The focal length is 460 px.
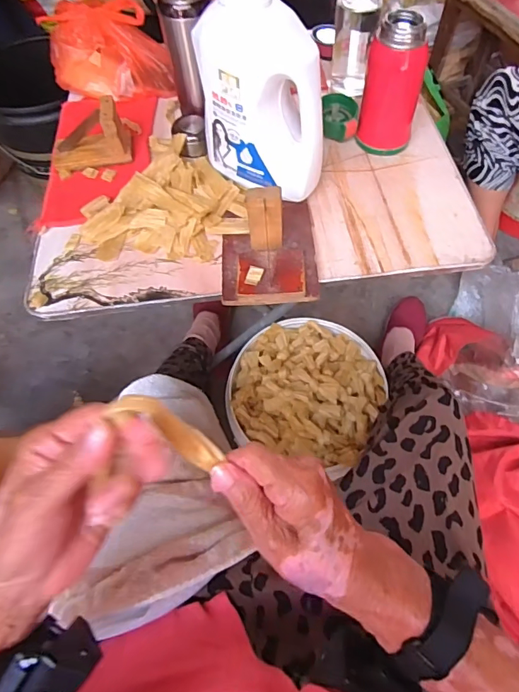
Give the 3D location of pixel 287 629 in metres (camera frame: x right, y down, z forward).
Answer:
(0.029, 0.256, 0.457)

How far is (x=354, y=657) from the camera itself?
1.010 feet

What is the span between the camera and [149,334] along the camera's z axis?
1.15 m

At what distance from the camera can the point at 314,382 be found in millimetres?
741

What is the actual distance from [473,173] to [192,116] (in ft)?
2.26

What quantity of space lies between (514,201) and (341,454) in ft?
2.92

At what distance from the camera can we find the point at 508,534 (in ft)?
2.39

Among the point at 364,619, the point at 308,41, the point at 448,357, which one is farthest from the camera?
the point at 448,357

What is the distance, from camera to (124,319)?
1137mm

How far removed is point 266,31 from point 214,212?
0.757ft

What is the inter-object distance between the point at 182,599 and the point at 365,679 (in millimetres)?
211

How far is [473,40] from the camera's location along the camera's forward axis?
122.8 cm

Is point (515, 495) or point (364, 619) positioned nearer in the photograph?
point (364, 619)

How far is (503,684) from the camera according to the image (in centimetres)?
28.5

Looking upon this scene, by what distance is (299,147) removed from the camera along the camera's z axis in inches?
21.69

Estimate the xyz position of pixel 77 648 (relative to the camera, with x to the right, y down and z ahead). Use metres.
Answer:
(-0.109, 0.180, 0.312)

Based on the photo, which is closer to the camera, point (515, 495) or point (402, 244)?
point (402, 244)

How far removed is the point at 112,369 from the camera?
1142mm

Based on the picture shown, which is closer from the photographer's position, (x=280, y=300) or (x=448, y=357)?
(x=280, y=300)

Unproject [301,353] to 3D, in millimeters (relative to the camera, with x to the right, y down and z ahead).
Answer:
(74, 5, 784)

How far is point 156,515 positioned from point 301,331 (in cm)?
40.0

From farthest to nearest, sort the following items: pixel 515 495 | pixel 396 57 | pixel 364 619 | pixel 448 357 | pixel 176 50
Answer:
pixel 448 357 → pixel 515 495 → pixel 176 50 → pixel 396 57 → pixel 364 619

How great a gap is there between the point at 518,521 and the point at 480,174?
71.9 cm
